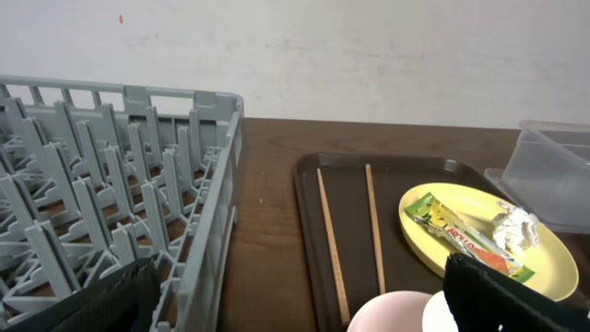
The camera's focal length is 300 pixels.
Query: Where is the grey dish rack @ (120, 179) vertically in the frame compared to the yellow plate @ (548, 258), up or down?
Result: Up
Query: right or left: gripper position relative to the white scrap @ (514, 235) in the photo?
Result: Left
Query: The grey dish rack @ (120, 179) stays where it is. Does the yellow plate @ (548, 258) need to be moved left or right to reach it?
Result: Left
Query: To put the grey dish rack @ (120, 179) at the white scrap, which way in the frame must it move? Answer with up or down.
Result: Down
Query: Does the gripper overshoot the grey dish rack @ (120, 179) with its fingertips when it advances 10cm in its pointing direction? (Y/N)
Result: N
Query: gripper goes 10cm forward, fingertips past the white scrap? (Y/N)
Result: N
